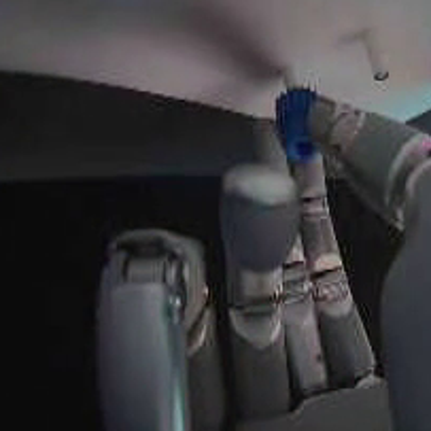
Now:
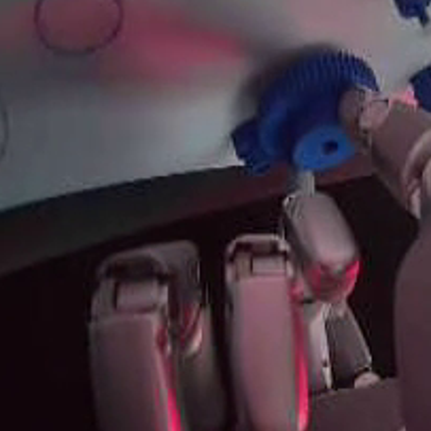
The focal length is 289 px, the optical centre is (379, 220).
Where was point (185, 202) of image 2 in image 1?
[182, 154]
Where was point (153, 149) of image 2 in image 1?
[179, 53]
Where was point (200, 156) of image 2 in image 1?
[224, 87]
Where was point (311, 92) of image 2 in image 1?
moved
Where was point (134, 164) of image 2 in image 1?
[148, 68]
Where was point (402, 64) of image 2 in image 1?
out of view
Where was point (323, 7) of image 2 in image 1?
out of view
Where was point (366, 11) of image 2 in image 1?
out of view
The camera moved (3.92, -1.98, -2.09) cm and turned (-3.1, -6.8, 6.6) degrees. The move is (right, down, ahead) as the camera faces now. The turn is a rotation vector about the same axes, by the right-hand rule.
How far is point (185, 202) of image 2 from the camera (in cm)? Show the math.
Same point in image 1: (182, 154)
Lens distortion: too large to triangulate
Estimated depth: about 20.5 cm
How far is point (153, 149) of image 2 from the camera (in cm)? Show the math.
Same point in image 1: (179, 53)
Lens distortion: too large to triangulate
Estimated depth: about 11.5 cm
